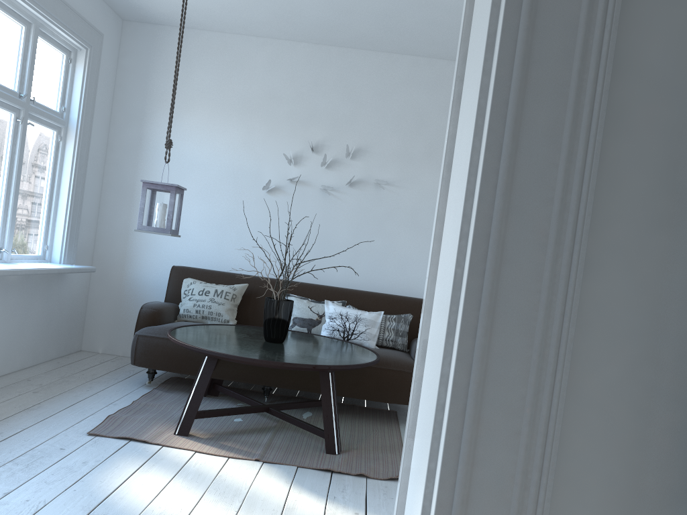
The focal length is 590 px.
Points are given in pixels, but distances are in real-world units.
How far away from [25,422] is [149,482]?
0.99 m

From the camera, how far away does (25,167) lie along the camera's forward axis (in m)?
4.03

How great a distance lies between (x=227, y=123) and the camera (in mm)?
4982

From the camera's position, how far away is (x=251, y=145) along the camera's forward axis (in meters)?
4.98

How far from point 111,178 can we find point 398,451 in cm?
331

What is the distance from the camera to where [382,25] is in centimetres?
438

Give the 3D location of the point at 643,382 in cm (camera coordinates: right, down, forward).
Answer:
(49, 19, 97)

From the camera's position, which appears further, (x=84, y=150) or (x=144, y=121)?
(x=144, y=121)

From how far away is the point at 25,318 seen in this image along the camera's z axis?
4135 millimetres

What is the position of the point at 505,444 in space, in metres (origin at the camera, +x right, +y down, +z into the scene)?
(0.25, 0.27, 0.93)

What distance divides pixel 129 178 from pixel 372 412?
2.80m

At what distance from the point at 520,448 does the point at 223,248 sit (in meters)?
4.30

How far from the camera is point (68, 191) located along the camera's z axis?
14.5 ft

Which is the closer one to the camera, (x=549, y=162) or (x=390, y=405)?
(x=549, y=162)

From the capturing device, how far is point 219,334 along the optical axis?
3719 mm

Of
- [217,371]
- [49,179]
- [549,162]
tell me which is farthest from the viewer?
[49,179]

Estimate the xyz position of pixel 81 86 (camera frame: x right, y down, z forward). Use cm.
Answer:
(-193, -135, 439)

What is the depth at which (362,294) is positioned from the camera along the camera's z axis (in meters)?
4.74

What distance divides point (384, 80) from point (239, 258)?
191cm

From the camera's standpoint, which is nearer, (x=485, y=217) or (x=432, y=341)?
(x=485, y=217)

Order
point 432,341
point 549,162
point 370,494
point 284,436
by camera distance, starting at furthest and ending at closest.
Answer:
point 284,436, point 370,494, point 432,341, point 549,162

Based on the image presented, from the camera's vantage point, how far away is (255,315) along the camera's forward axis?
15.4 ft

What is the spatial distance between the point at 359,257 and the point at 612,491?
158 inches
